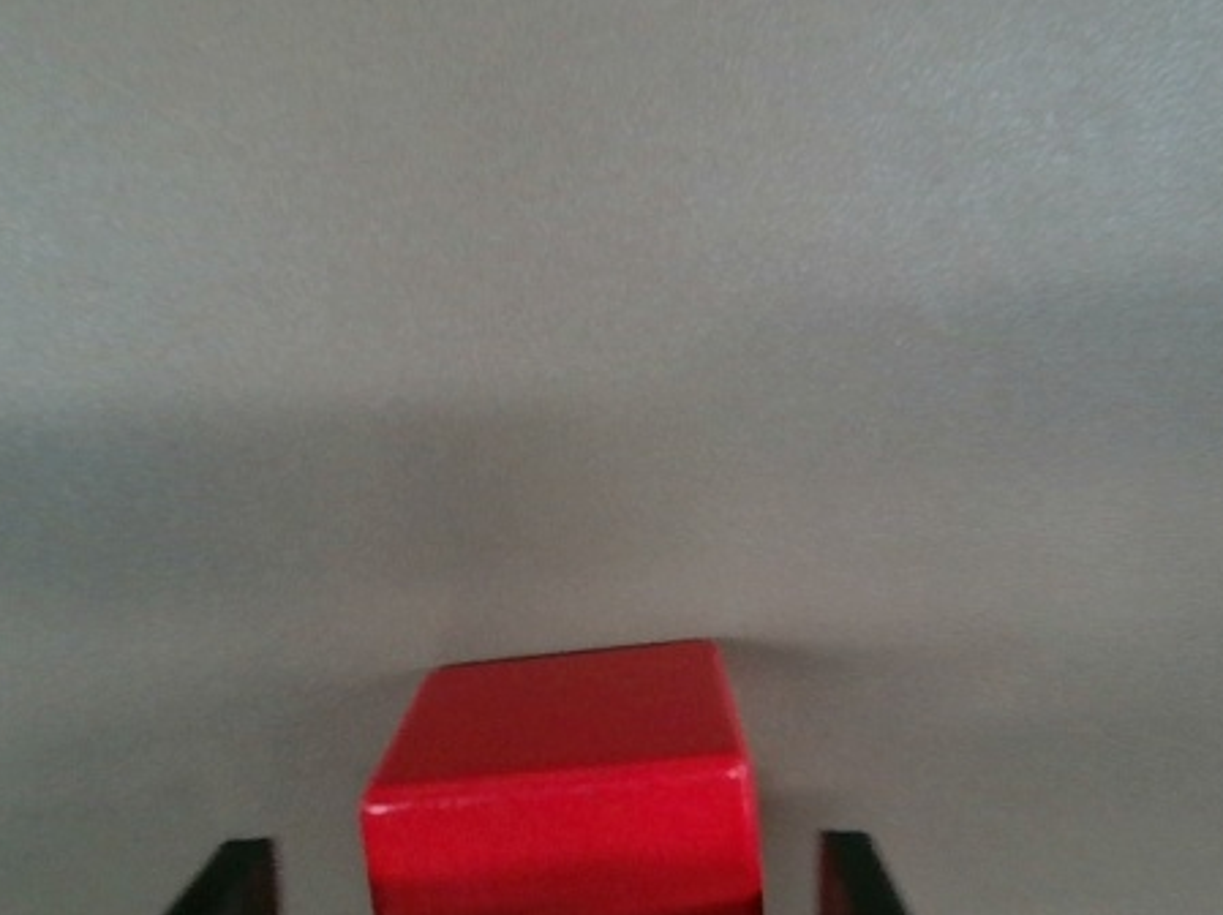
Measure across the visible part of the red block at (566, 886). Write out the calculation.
Real span ≈ 4.8 cm
Opposite edges: (373, 905), (761, 867)
Span in pixels = sqrt((761 - 373)^2 + (905 - 867)^2) = 390 px
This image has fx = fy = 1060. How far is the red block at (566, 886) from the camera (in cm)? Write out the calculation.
Depth = focal length * real span / span in pixels = 1060 * 4.8 / 390 = 13.0 cm
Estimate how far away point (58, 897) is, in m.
0.179
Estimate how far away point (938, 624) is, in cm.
17.5
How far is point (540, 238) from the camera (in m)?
0.165
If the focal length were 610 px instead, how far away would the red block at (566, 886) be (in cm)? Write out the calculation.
Depth = focal length * real span / span in pixels = 610 * 4.8 / 390 = 7.5 cm
